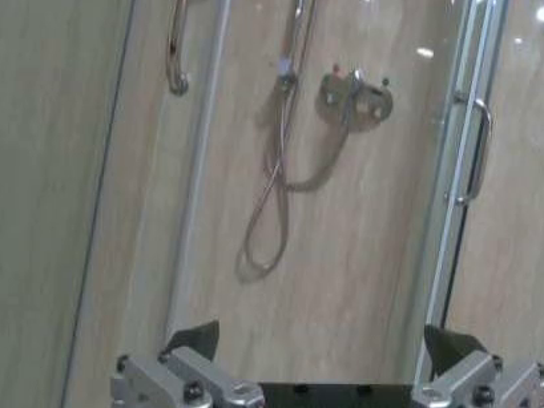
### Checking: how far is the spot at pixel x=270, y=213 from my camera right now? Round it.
1.17 meters

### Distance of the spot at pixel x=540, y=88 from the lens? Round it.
1.09 meters

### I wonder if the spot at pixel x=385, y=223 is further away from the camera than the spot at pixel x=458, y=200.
Yes

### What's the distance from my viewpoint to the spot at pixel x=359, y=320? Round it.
1.12 meters

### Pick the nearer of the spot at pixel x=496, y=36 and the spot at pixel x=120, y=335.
The spot at pixel x=496, y=36

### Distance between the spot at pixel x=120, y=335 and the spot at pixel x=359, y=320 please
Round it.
0.65 meters

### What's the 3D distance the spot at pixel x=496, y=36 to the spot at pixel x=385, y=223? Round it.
0.47 meters

